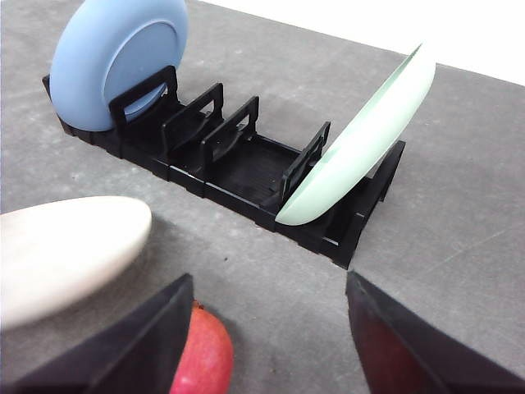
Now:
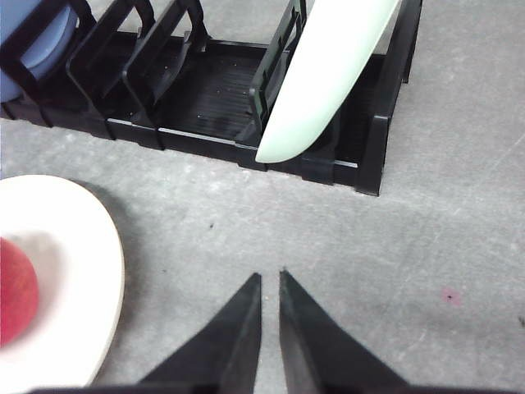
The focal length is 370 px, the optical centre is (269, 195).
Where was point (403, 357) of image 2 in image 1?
[340, 378]
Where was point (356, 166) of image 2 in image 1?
[337, 244]
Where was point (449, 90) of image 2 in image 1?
[409, 214]
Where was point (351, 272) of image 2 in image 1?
[317, 315]
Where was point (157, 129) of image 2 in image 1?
[205, 182]
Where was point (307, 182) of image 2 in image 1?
[300, 247]
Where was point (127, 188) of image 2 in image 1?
[170, 217]
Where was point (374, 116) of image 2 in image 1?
[356, 214]
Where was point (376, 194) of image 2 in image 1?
[346, 268]
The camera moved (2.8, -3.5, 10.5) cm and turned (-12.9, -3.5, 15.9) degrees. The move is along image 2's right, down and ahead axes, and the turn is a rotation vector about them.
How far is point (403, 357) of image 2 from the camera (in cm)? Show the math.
In image 1: (340, 378)
Lens distortion: small
Without the rotation = (340, 378) rotated by (12.9, 3.5, -15.9) degrees = (391, 259)
Shift in y = 259 - 357 = -98 px
Pixels from centre = 259 - 195 = 64 px
Depth = (focal length * move down - pixels from centre * move ahead) / shift = (370 * (-3.5) - 64 * 10.5) / (-98) = (-1295 - 672) / (-98) = -1967 / (-98) = 20.1 cm
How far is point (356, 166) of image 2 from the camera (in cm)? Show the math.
In image 1: (337, 244)
Lens distortion: small
Without the rotation = (337, 244) rotated by (12.9, 3.5, -15.9) degrees = (360, 137)
Shift in y = 137 - 166 = -29 px
Pixels from centre = 137 - 195 = -58 px
Depth = (focal length * move down - pixels from centre * move ahead) / shift = (370 * (-3.5) - (-58) * 10.5) / (-29) = (-1295 - (-609)) / (-29) = -686 / (-29) = 23.7 cm
